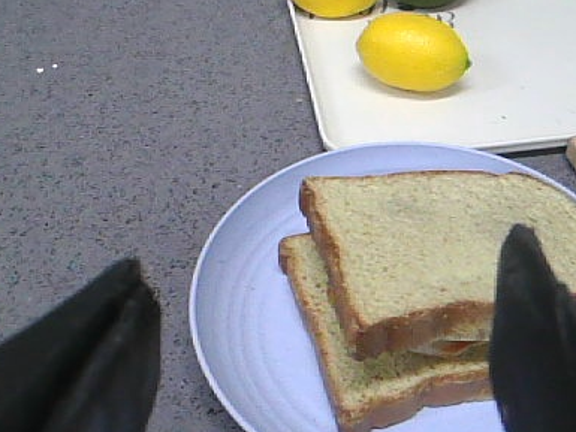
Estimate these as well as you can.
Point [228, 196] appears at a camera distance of 46.7cm.
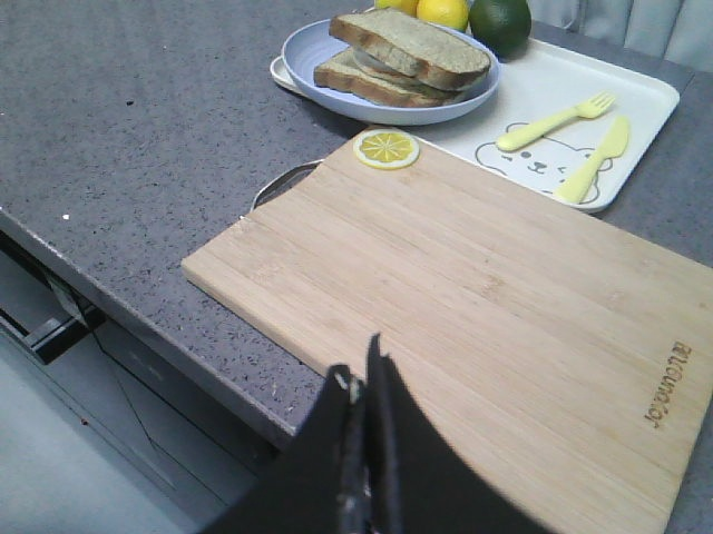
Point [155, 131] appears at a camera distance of 52.7cm.
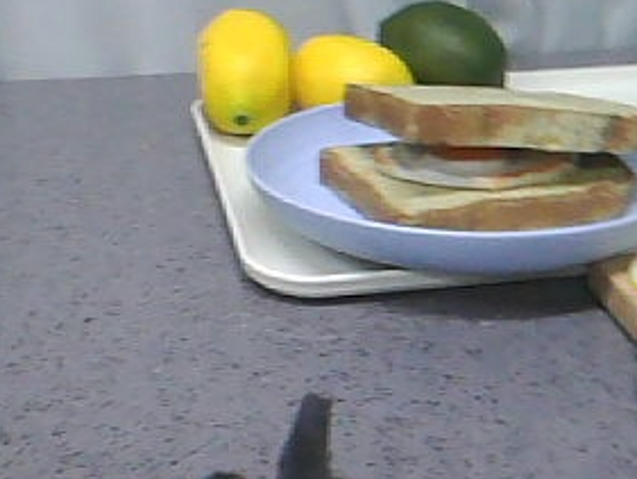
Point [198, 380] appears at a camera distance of 45.0cm.
